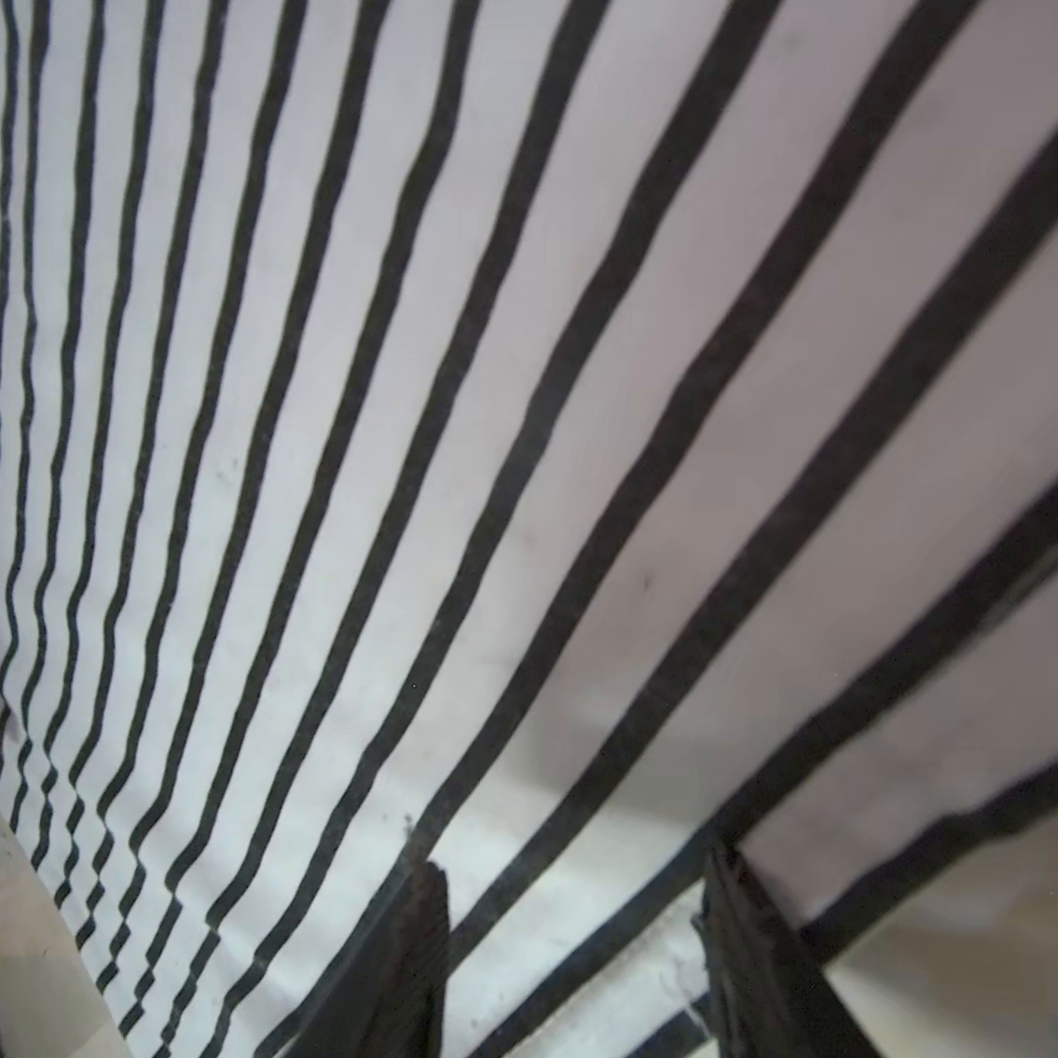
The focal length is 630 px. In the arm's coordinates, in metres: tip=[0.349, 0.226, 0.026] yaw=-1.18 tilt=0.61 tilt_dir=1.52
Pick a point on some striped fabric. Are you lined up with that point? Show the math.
Striped fabric: pixel (534, 440)
Spot straight below the gripper: (614, 834)
Error right in the image ≈ -0.013 m
Error up in the image ≈ 0.062 m
Image right, in the arm's axes = (cos(yaw), sin(yaw)) = (cos(-1.18), sin(-1.18)) = (0.381, -0.925)
Image up, in the arm's axes = (-sin(yaw), cos(yaw)) = (0.925, 0.381)
Move = error right × image right + error up × image up = -0.013 × (0.381, -0.925) + 0.062 × (0.925, 0.381) = (0.052, 0.036) m
Goal = tip + move = (0.349, 0.226) + (0.052, 0.036) = (0.401, 0.262) m
Length of the move = √(0.052² + 0.036²) = 0.063 m
Lined up (within 0.02 m)? 0.063 ≥ 0.02, so no
